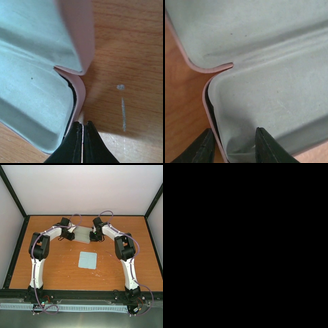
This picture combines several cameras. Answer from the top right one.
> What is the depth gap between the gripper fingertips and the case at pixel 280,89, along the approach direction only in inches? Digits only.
0.9
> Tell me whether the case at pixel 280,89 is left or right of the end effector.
right
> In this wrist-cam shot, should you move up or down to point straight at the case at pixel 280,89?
up
